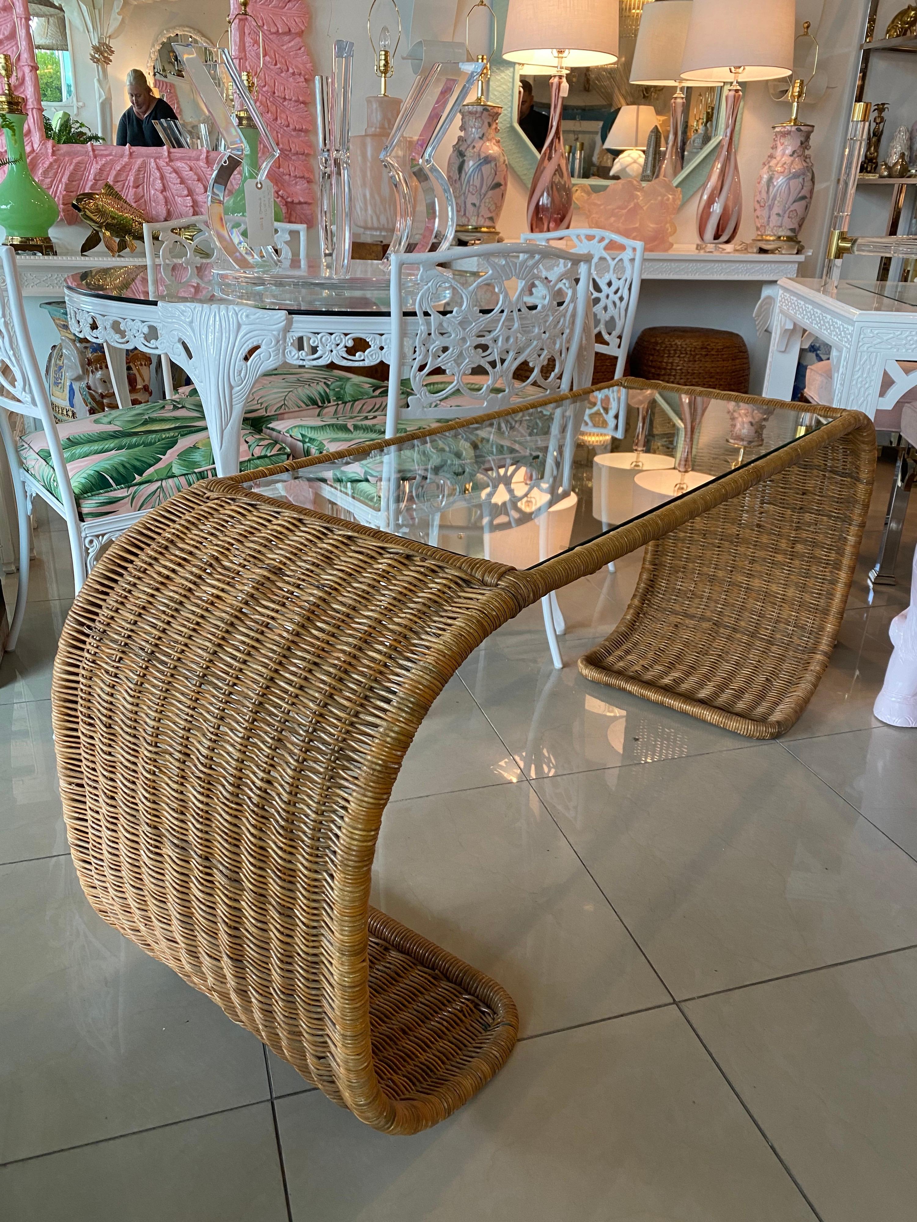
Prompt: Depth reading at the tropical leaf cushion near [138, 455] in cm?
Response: 217cm.

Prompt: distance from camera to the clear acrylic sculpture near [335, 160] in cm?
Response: 250cm.

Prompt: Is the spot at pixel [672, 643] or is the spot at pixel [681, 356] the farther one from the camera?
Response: The spot at pixel [681, 356].

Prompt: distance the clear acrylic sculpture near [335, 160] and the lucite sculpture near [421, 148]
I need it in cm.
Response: 17cm.

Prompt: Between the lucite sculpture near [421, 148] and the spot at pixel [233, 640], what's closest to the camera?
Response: The spot at pixel [233, 640].

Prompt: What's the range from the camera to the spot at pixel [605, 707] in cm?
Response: 225cm.

